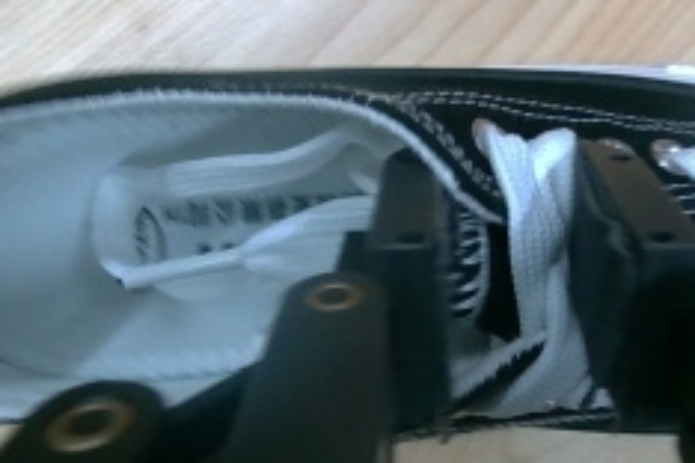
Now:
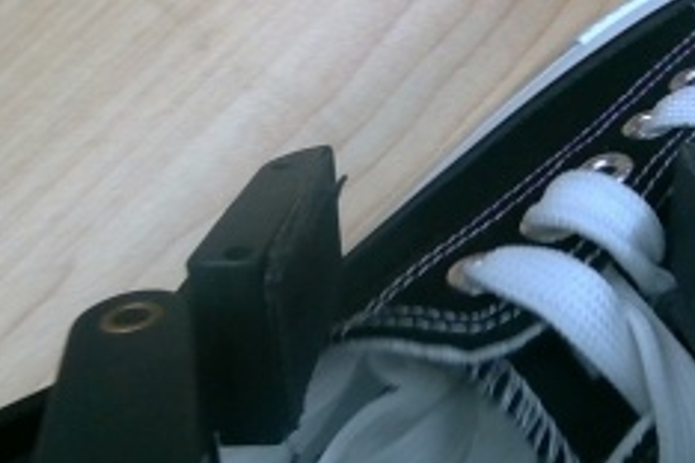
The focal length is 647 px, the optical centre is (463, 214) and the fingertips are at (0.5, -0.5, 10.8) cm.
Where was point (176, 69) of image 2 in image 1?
[114, 49]
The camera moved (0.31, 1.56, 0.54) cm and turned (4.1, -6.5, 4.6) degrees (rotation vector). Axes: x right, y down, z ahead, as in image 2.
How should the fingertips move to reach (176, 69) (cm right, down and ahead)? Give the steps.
Match in image 1: (114, 49)
Lens distortion: small
With the camera's turn undone = (114, 49) rotated by (-4.1, 6.5, -4.6) degrees = (198, 128)
Disparity in y = 128 − 69 = 59 px
Pixels from centre = 128 − 214 = -86 px
Depth = (focal length × move down − pixels from centre × move ahead) ÷ disparity = (647 × 1.56 − (-86) × 0.54) ÷ 59 = (1009.32 − (-46.44)) ÷ 59 = 1055.76 ÷ 59 = 17.9 cm
Right of the camera = (x − centre x) × depth ÷ focal length = (176 − 463) × 17.9 ÷ 647 = -7.9 cm
Down from the camera = (y − centre y) × depth ÷ focal length = (69 − 214) × 17.9 ÷ 647 = -4.0 cm
From the fingertips = (right, down, depth) − fingertips = (-7.9, -4.0, 17.9) − (0.5, -0.5, 10.8) = (-8.4, -3.5, 7.1) cm
Between the fingers? no
